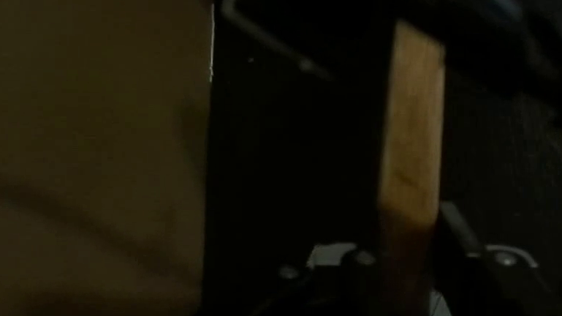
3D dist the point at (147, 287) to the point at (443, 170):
10.5 in
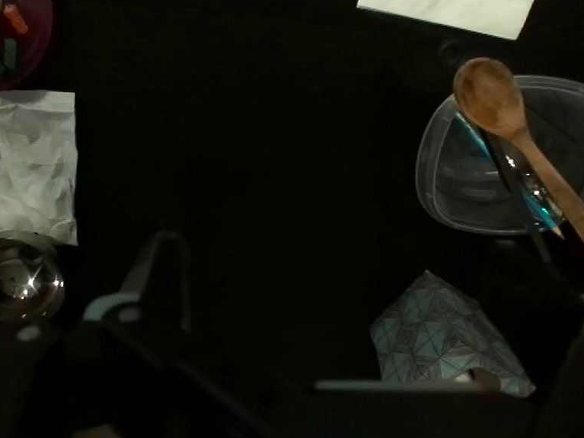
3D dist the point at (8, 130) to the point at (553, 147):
22.9 in
